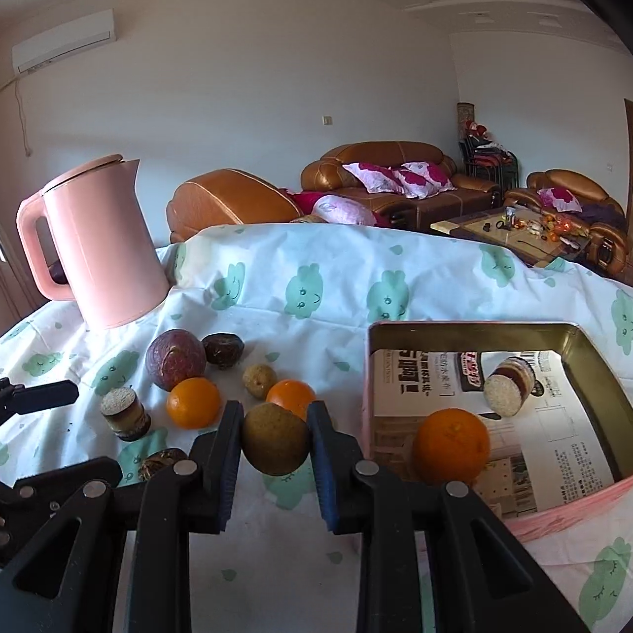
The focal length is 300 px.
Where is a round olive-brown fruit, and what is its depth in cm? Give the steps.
Location: (276, 439)
Edges: (242, 425), (306, 457)
Size in the image = √((306 − 242)² + (457 − 425)²) = 72 px
Real size ≈ 2.6 cm
Distance from the camera = focal length × real size ÷ size in the image = 300 × 2.6 ÷ 72 = 10.8 cm
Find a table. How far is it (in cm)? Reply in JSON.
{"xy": [318, 298], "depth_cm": 31.7}
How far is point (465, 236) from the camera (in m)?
1.25
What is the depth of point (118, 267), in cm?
34.5
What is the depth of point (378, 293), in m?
0.29
